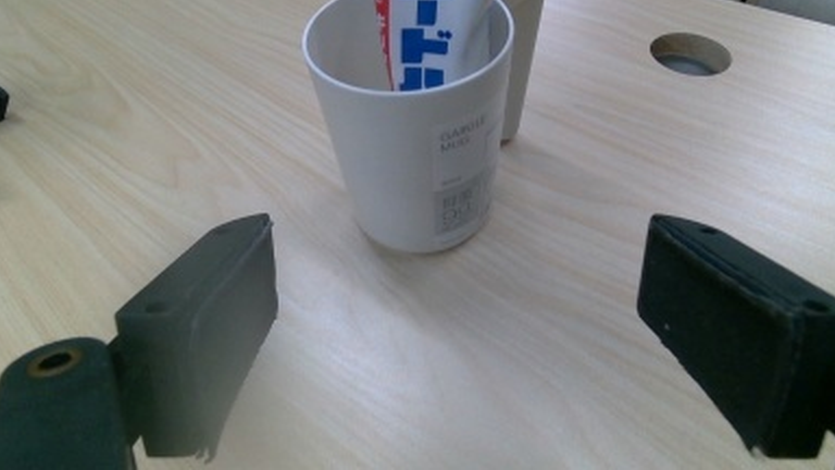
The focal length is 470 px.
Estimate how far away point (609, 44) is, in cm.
32.2
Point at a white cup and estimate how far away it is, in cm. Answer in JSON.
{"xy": [416, 138], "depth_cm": 15.8}
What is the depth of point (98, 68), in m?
0.34
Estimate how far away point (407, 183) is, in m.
0.18
